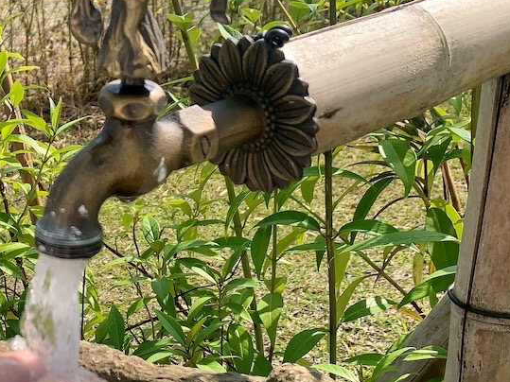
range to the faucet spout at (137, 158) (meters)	0.456
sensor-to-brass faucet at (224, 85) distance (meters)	0.495
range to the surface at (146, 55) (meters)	0.451
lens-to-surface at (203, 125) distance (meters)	0.467
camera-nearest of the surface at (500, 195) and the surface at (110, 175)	surface at (110, 175)
